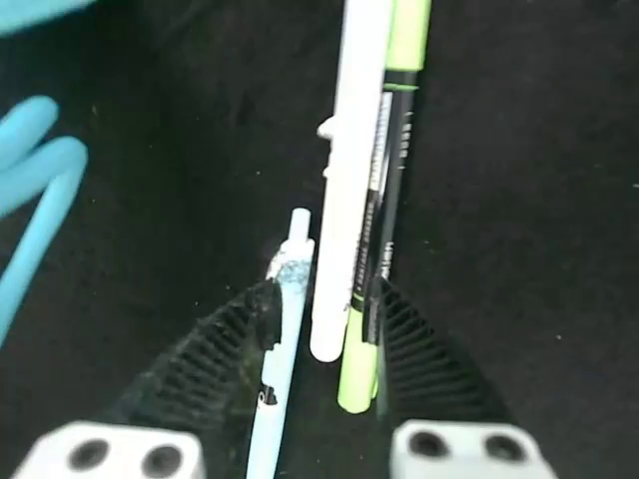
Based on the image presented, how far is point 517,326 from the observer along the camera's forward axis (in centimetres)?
15.9

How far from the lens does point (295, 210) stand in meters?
0.144

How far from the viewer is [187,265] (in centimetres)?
15.3

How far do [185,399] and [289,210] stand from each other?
0.072m

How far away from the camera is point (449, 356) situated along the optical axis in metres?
0.099

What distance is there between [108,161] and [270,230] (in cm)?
5.5

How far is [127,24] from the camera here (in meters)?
0.129

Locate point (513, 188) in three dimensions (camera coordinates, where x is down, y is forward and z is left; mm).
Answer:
(-16, 143, -59)

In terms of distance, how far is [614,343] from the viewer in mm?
160

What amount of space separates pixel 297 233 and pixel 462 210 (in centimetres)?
5.4

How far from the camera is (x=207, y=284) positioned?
155 mm

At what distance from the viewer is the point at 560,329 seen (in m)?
0.159

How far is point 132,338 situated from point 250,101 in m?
0.094

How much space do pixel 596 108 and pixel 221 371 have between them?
0.424ft

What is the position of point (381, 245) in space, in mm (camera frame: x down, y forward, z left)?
(2, 143, -17)

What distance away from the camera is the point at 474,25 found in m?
0.129

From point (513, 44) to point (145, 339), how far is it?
154mm

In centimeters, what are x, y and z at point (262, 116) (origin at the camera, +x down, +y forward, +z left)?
(-3.8, 13.7, 2.0)
